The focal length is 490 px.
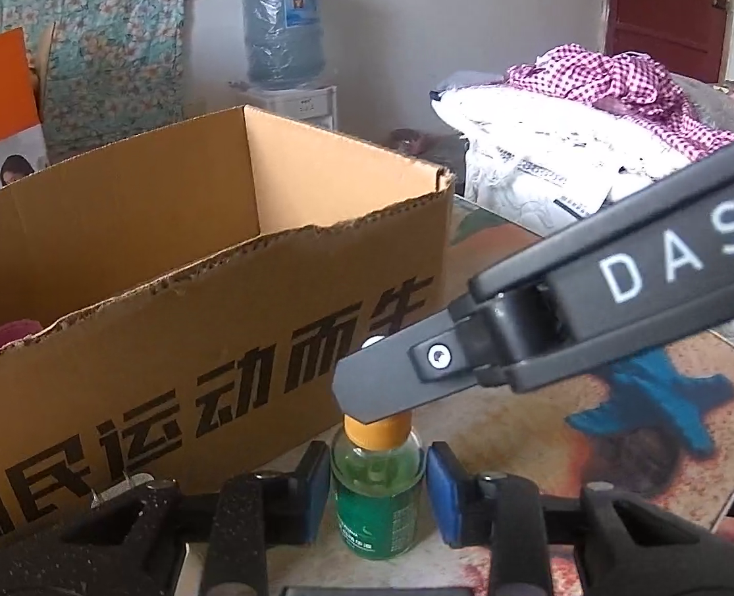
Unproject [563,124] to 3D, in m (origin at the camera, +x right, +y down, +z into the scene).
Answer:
(0.221, -0.202, 0.505)

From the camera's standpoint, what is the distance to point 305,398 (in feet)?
0.706

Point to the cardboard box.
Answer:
(122, 311)

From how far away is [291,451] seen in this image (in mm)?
228

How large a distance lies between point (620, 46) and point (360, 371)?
3.180m

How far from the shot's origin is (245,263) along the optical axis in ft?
0.526

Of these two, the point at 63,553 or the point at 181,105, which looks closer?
the point at 63,553

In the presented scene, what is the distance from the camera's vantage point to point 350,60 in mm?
1812

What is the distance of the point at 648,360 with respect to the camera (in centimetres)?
27.3

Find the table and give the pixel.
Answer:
(511,449)

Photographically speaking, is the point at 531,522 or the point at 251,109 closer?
the point at 531,522

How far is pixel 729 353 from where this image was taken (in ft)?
0.894

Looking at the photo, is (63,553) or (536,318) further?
(536,318)

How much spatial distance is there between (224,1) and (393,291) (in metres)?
1.693

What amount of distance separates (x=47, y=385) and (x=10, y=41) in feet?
3.132

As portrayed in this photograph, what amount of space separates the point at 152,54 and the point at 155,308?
1650 mm

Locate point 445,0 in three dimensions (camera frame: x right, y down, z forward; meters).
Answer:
(0.338, -1.332, 1.880)

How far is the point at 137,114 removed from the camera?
1.476 meters

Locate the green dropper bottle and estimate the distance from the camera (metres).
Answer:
(378, 492), 0.136 metres

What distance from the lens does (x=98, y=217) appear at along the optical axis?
32.0 centimetres
